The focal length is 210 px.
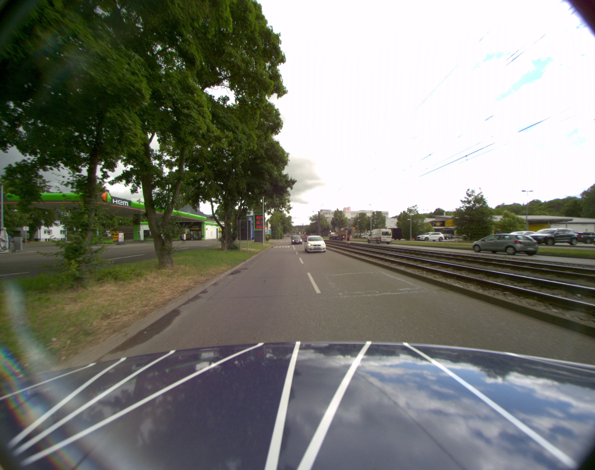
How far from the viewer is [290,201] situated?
3249 centimetres

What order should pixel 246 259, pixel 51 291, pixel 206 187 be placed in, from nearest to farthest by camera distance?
1. pixel 51 291
2. pixel 246 259
3. pixel 206 187

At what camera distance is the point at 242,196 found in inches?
649

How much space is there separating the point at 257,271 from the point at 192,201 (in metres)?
9.83

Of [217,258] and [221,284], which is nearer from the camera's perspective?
[221,284]

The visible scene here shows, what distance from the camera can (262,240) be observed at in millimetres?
34568

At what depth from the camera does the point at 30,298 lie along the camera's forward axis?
14.2ft

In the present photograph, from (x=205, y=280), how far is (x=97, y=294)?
2.76 m

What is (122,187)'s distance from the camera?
9011 mm

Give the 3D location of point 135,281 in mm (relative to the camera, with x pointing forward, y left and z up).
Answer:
(6155, 4815, -1288)

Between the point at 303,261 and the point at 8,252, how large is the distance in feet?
69.7

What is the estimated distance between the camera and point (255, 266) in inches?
467

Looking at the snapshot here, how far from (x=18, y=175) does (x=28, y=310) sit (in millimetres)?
2993

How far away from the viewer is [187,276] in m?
7.46

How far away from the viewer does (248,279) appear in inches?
327

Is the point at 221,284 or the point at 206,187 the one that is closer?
the point at 221,284

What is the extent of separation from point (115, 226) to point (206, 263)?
176 feet

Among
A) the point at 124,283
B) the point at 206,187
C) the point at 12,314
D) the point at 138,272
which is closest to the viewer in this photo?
the point at 12,314

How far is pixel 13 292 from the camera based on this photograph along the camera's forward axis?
14.7 ft

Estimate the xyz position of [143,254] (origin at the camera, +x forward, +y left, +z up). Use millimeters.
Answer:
(14542, 10800, -1203)

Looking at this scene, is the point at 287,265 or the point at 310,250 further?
the point at 310,250

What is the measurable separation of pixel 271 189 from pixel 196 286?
11407 mm

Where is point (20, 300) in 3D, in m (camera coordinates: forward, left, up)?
(4.29, 5.72, -1.29)
